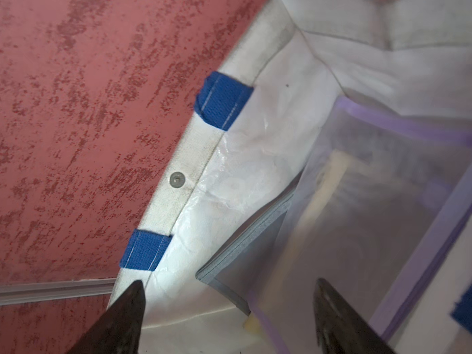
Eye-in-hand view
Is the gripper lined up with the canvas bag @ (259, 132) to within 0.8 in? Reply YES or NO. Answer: NO.
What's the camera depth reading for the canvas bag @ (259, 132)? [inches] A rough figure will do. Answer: 8 in.
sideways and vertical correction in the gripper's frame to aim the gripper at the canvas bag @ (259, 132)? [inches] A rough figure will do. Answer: Right by 1 in, up by 1 in.
